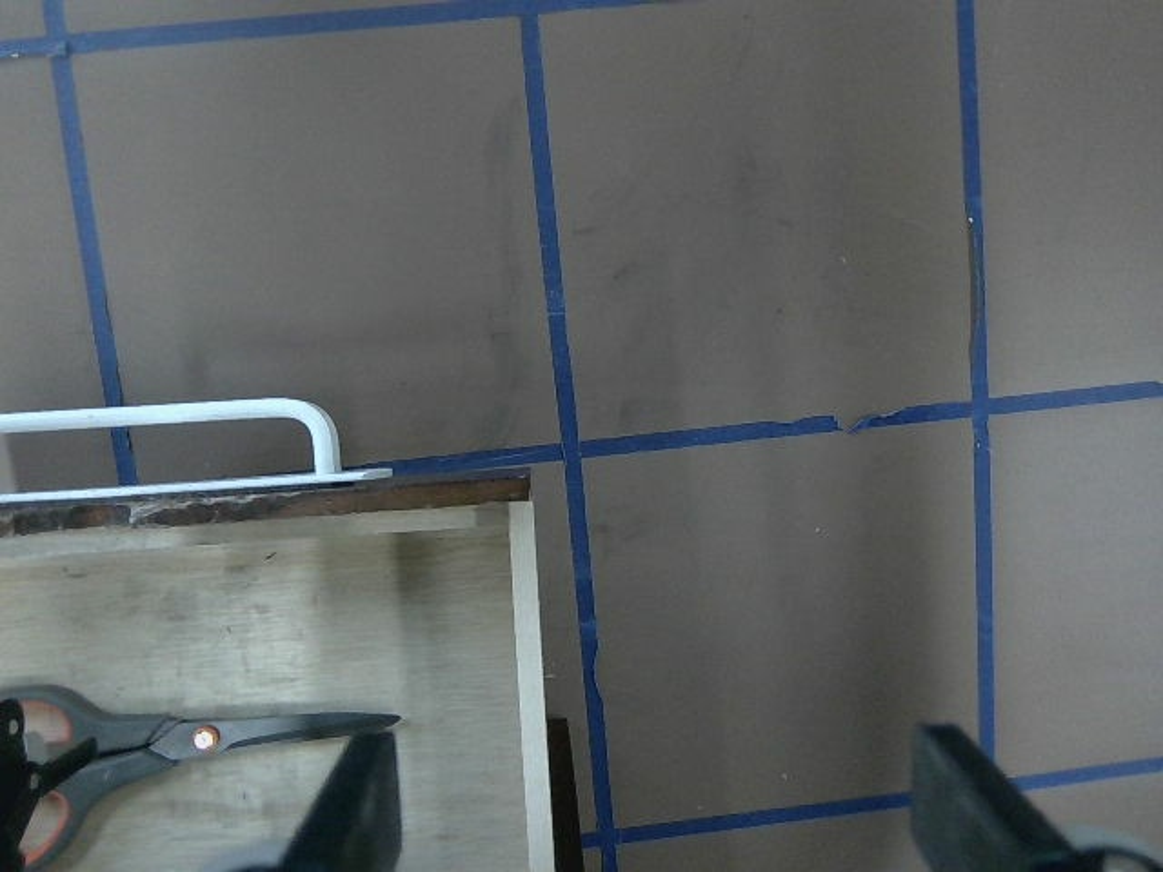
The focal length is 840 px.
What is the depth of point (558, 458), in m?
0.48
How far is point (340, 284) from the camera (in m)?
0.46
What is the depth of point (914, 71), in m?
0.46
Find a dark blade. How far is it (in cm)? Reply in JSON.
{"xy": [191, 736], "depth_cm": 35.8}
